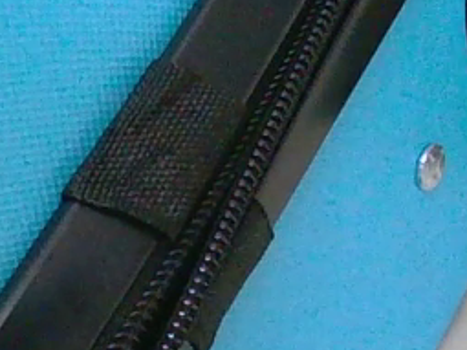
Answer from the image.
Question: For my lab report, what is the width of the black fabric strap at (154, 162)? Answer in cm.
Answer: 1.5 centimetres.

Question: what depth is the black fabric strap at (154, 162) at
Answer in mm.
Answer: 96 millimetres.

